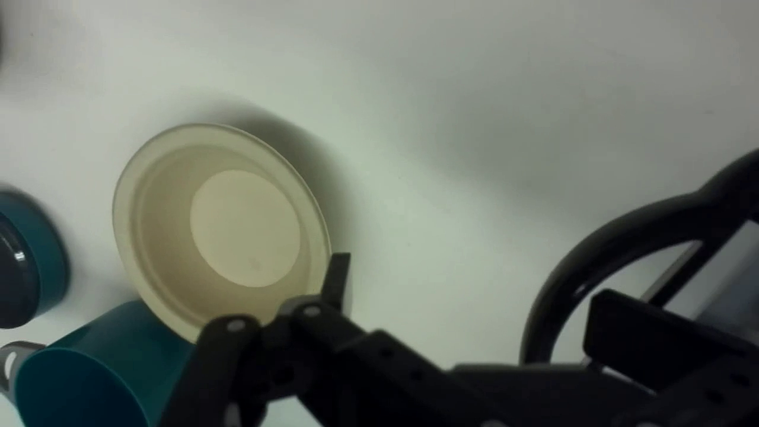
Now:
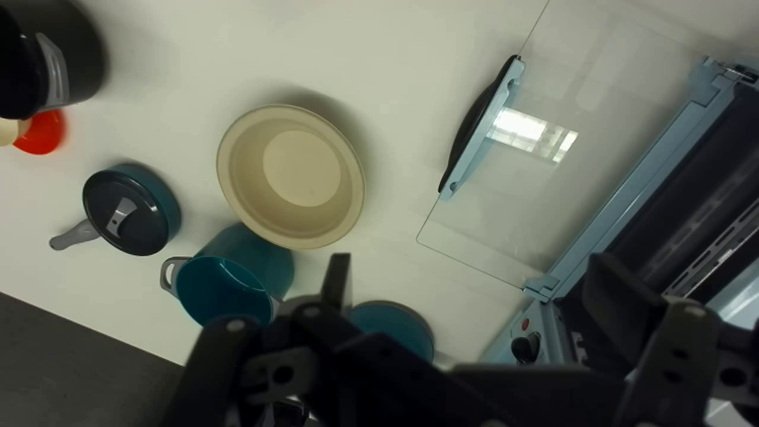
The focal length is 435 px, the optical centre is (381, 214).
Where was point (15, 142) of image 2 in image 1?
out of view
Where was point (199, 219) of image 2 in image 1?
[94, 283]
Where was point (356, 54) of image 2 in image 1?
[344, 67]
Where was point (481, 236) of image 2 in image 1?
hidden
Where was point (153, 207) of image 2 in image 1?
[18, 254]
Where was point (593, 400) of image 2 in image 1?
on the gripper
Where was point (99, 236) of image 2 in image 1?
out of view
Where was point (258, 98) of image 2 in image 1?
[195, 118]
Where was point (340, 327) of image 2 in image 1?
on the gripper
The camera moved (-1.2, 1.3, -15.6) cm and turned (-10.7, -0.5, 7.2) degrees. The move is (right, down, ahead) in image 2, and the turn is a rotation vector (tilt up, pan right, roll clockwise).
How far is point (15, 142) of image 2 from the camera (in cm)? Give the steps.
Match in image 1: out of view, so can't triangulate
Estimated depth: about 51.3 cm
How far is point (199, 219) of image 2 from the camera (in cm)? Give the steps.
Match in image 1: (94, 283)
Lens distortion: small
With the camera's turn undone = (94, 283) rotated by (10.7, 0.5, -7.2) degrees = (110, 235)
Shift in x = 110 - 199 = -89 px
Pixels from centre = 110 - 381 = -271 px
Depth = (focal length * move right - pixels from centre * move ahead) / shift = (435 * (-1.2) - (-271) * (-15.6)) / (-89) = (-522 - 4227.6) / (-89) = -4749.6 / (-89) = 53.4 cm
